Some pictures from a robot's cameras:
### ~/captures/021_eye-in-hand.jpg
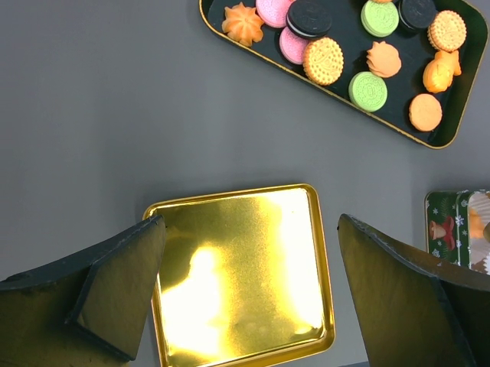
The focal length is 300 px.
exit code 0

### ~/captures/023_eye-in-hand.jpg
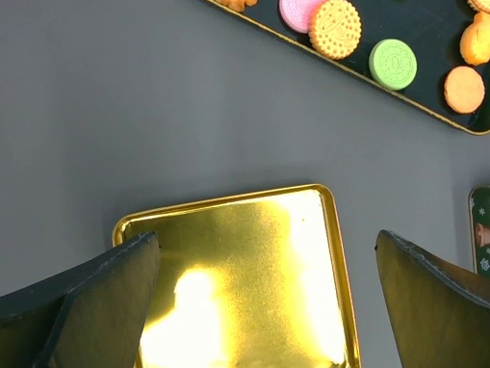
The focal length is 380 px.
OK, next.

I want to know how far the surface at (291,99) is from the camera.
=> I'd say 31.7 cm.
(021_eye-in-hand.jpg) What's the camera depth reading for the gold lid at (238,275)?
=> Its depth is about 30.1 cm.
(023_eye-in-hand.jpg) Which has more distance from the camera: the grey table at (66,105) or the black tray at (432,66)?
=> That would be the black tray.
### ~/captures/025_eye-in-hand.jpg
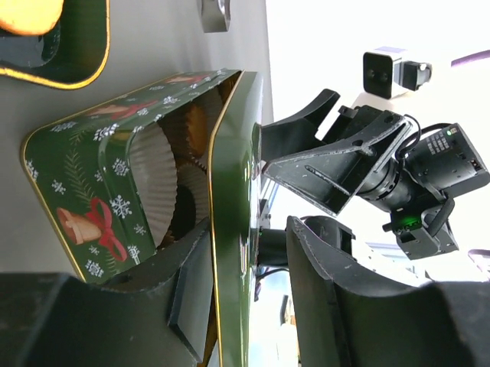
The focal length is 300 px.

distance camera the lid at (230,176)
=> Roughly 11.7 cm from the viewpoint.
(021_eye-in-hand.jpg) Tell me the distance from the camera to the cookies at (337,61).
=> Around 31.2 cm.
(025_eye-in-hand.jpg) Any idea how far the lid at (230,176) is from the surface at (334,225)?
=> Close to 37.1 cm.
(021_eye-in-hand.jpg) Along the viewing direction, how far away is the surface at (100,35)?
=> It's roughly 27.8 cm from the lens.
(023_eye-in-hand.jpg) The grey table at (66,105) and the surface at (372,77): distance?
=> roughly 25.0 cm
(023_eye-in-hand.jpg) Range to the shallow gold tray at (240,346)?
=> Approximately 29.8 cm.
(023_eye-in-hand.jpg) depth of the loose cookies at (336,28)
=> Close to 30.6 cm.
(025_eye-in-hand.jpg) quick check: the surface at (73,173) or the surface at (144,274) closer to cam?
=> The surface at (144,274) is in front.
